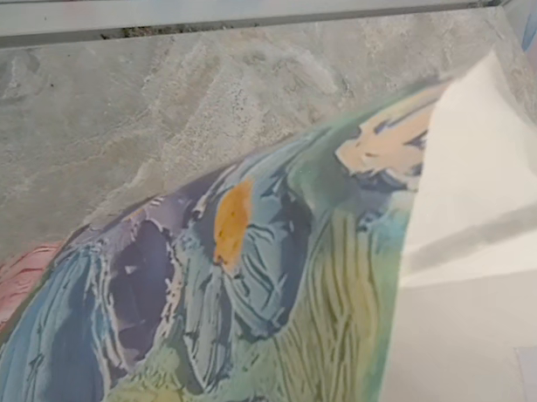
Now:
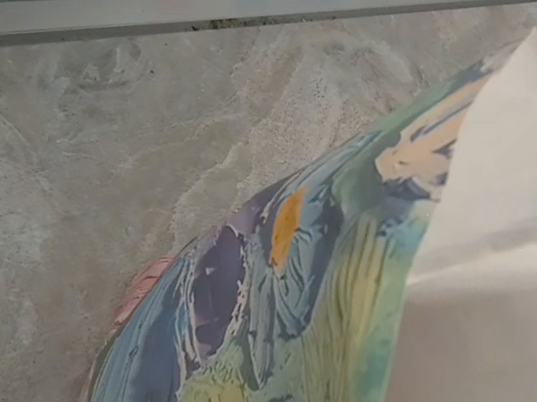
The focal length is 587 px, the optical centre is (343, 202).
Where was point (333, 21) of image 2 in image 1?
[253, 30]
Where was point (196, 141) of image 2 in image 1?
[101, 160]
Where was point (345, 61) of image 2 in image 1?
[266, 72]
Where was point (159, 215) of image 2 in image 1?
[59, 241]
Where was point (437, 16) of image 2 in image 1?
[363, 24]
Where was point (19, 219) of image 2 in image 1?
out of view
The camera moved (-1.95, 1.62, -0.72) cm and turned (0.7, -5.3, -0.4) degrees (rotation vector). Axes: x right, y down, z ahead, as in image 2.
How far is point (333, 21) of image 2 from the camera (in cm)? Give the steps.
In image 1: (253, 30)
Lens distortion: small, but non-square pixels can throw off triangulation
Depth: about 50.1 cm
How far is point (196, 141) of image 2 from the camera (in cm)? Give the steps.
In image 1: (101, 160)
Lens distortion: small
Corrected for the turn = (101, 160) rotated by (-0.7, 5.3, 0.4) degrees = (163, 167)
Disparity in x = 163 - 196 = -33 px
Pixels from centre = 163 - 343 = -180 px
Depth = (focal length * move right - pixels from centre * move ahead) / disparity = (587 * (-1.95) - (-180) * (-0.72)) / (-33) = (-1144.65 - 129.6) / (-33) = -1274.25 / (-33) = 38.6 cm
